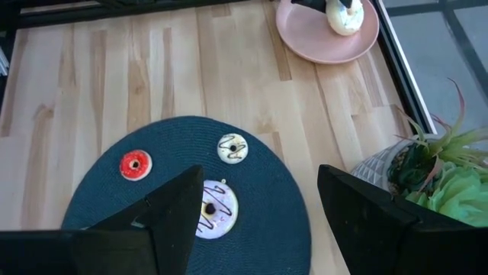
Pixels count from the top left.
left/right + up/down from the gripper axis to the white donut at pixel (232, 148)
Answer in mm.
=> left by 26 millimeters, down by 104 millimeters
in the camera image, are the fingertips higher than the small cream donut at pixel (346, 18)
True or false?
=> false
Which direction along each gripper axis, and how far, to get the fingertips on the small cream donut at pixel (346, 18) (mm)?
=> right by 176 millimeters, up by 98 millimeters, forward by 395 millimeters
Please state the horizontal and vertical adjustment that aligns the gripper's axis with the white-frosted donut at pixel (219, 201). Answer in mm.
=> left by 45 millimeters, down by 161 millimeters
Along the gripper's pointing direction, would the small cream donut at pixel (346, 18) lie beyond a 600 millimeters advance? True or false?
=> false
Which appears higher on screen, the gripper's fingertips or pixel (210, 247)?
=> the gripper's fingertips
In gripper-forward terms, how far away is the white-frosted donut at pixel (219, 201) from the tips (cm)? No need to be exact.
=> 21 centimeters
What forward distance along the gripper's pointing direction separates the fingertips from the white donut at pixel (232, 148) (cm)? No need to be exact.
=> 27 centimeters
